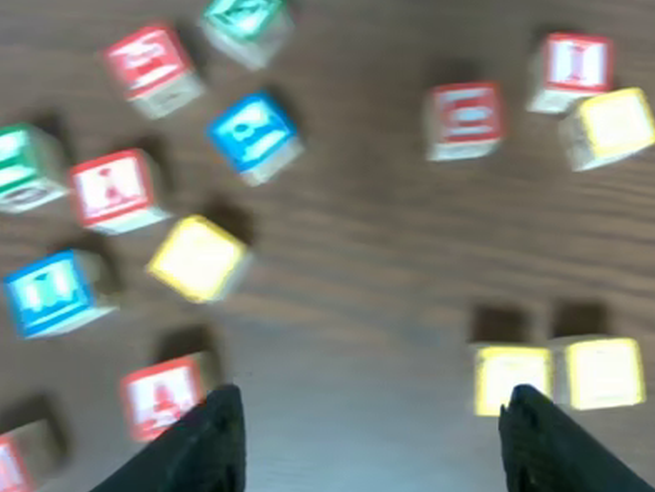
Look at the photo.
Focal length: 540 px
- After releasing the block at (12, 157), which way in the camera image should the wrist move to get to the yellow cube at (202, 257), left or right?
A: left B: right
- B
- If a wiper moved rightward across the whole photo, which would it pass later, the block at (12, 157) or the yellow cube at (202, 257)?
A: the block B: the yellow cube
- B
